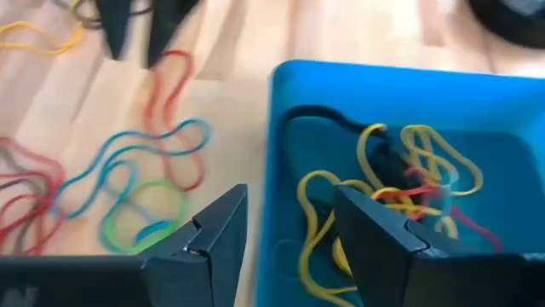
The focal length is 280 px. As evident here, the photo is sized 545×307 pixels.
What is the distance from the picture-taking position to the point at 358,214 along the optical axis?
8.4cm

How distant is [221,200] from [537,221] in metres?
0.28

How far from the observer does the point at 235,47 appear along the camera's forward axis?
28.7 centimetres

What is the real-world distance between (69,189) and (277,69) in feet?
0.63

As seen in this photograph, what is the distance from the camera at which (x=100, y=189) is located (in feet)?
0.74

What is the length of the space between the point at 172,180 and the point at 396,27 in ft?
0.93

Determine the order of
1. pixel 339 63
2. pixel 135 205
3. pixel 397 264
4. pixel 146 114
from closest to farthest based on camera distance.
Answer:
1. pixel 397 264
2. pixel 339 63
3. pixel 135 205
4. pixel 146 114

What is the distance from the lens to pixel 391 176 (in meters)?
0.21

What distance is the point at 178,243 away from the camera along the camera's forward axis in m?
0.06

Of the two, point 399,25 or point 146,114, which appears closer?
point 146,114

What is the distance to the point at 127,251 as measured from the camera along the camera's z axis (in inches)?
8.17

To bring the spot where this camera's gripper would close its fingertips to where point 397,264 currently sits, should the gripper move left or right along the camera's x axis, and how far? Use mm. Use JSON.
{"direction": "right", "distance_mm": 19}

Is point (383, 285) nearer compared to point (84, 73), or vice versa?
point (383, 285)

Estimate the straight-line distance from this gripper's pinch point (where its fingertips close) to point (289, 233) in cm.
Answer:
11.5

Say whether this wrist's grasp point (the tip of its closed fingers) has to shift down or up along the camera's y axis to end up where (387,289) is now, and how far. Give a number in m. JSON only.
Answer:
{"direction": "down", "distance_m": 0.017}

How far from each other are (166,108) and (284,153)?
11.8 cm

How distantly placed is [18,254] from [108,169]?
8.5 centimetres

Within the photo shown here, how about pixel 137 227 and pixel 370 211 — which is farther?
pixel 137 227

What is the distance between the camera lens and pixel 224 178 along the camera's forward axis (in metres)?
0.23

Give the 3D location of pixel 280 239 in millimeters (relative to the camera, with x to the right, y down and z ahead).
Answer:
(7, 67, 213)

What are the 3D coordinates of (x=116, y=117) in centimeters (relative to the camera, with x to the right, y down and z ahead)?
(-14.1, -3.1, 25.1)

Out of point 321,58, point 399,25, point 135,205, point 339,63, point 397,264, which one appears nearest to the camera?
point 397,264

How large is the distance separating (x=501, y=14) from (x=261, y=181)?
313 millimetres

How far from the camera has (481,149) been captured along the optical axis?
24.9 cm

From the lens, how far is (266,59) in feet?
0.93

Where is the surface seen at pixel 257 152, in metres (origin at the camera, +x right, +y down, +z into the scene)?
(-0.012, 0.000, 0.243)

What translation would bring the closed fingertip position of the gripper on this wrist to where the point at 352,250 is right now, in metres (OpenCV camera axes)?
(0.016, 0.014, -0.019)
